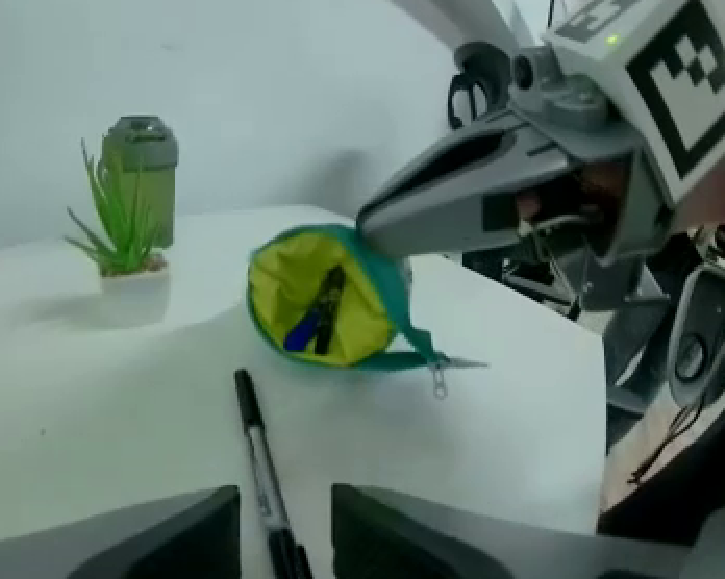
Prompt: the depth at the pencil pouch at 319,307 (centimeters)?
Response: 18.9 centimeters

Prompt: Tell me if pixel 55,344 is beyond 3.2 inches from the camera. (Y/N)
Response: Y

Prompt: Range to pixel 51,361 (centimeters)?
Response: 13.8 centimeters

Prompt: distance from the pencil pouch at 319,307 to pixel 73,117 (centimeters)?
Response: 49.9 centimeters

